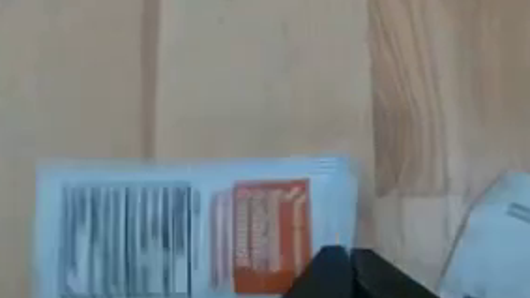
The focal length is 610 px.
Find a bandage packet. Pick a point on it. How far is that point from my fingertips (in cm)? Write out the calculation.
Where the fingertips would meet: pixel (350, 272), depth ≈ 10.9 cm
Bandage packet: pixel (180, 240), depth ≈ 11.3 cm
Forward = object depth − fingertip depth = 11.3 − 10.9 = 0.4 cm
Right of the fingertips ≈ -3.1 cm
Down from the fingertips ≈ -0.5 cm
Straight-line distance = √(forward² + right² + down²) = √(0.4² + (-3.1)² + (-0.5)²) = 3.2 cm
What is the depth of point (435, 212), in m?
0.114
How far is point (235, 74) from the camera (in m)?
0.121
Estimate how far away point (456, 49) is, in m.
0.121
